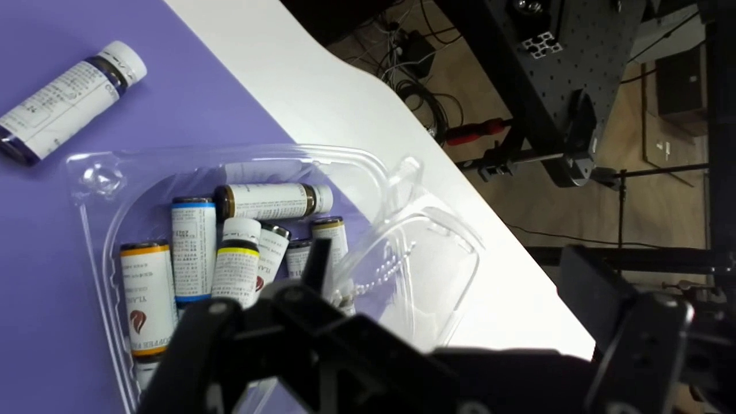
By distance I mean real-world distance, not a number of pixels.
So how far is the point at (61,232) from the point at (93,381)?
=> 81 millimetres
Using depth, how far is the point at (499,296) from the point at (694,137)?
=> 3810 millimetres
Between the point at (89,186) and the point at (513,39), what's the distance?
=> 388 millimetres
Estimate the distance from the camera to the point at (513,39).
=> 424 millimetres
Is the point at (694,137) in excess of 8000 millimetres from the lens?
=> nope
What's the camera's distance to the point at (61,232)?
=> 220 millimetres
